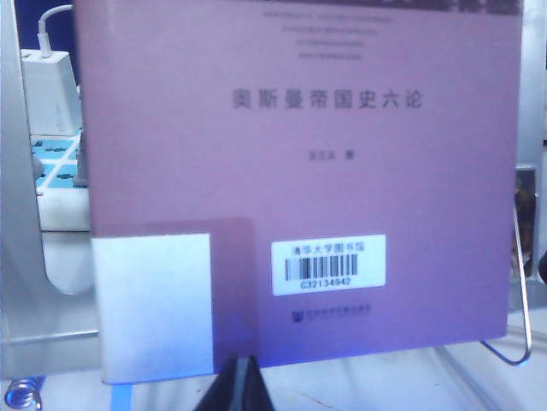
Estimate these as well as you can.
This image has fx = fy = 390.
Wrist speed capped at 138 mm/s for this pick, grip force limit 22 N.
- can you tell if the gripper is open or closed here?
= Not for sure, only a dark pointed tip shows at the bottom edge and no pair of jaws is clearly visible.
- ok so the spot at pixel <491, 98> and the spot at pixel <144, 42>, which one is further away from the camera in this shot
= spot at pixel <491, 98>
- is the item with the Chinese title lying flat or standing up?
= standing up, closed
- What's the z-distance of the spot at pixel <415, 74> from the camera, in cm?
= 13.0
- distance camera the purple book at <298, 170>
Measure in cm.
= 12.7
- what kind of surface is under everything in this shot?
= It looks like a white or pale surface, with a strip of blue on it near the bottom left.
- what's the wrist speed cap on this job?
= 138 mm/s
